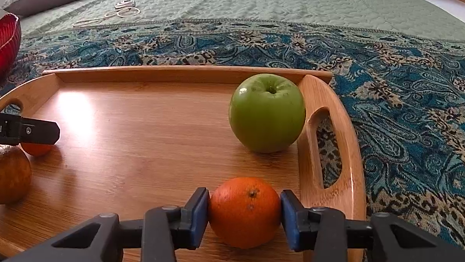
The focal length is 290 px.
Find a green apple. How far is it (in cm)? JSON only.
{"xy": [267, 105], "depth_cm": 19.6}
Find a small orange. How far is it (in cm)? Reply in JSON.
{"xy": [245, 207], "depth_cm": 12.2}
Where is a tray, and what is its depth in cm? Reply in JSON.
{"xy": [146, 135], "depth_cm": 24.1}
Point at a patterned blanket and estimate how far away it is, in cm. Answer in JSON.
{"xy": [454, 123], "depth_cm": 25.3}
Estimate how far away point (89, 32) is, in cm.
54.5
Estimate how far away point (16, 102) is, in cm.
26.1
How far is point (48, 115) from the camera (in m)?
0.271
